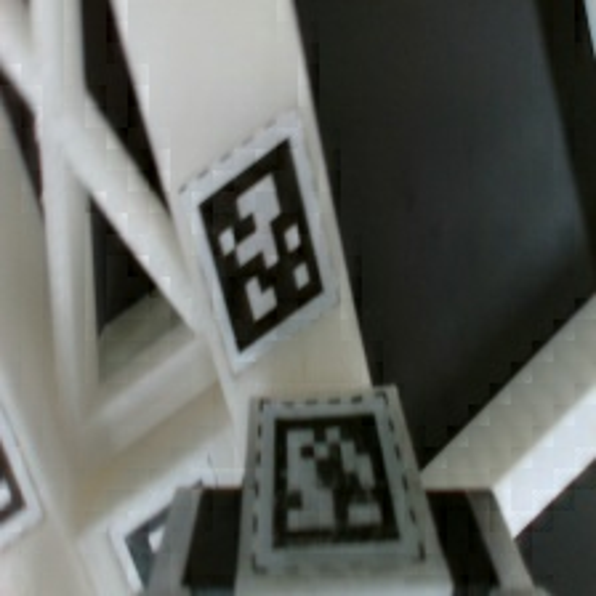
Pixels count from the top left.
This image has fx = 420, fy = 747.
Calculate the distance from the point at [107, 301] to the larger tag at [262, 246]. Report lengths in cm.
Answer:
12.6 centimetres
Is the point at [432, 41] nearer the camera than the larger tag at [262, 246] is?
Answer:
no
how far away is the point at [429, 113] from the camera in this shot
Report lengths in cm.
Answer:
18.5 centimetres
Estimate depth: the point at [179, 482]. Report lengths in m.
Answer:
0.101 metres
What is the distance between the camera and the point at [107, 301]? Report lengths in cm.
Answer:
19.0 centimetres
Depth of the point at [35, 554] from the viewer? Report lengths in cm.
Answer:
10.0 centimetres
